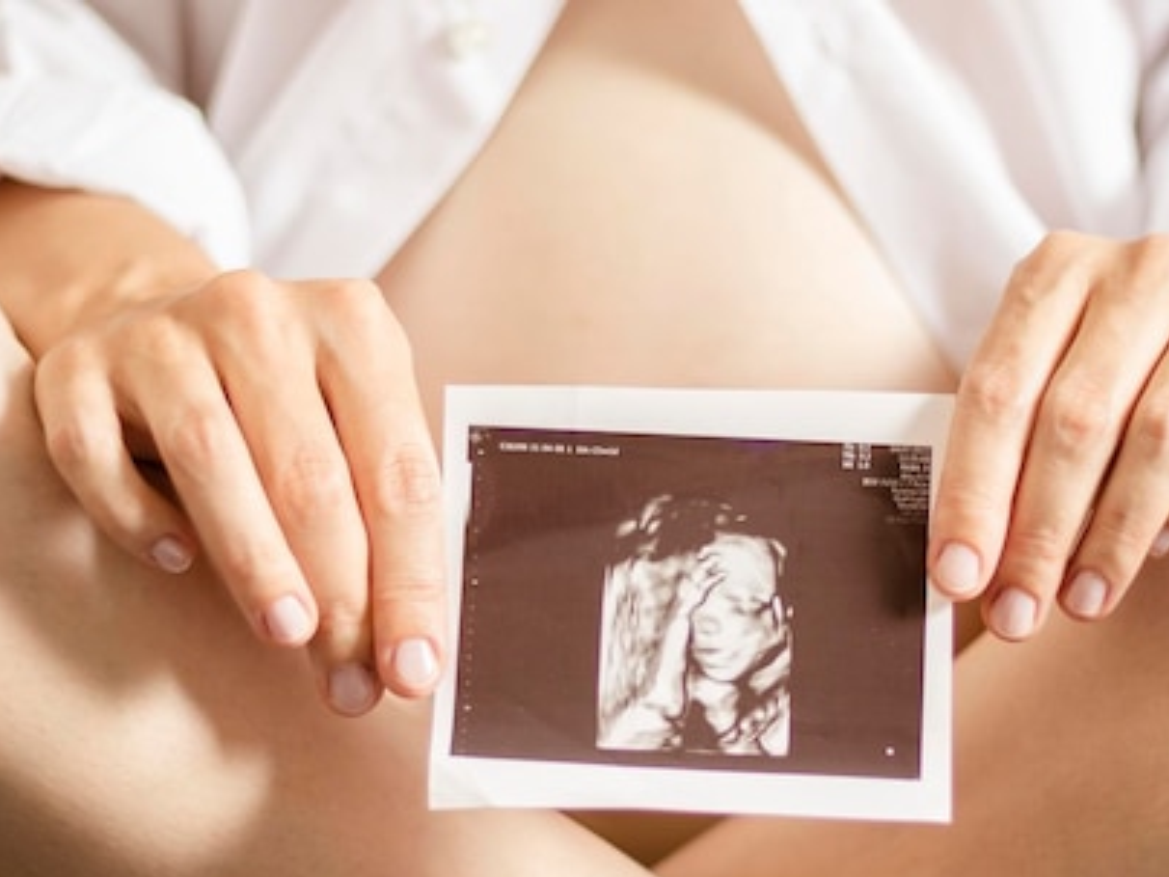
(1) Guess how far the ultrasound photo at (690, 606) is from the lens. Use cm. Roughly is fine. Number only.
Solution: 63
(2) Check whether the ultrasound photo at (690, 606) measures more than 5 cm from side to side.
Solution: yes
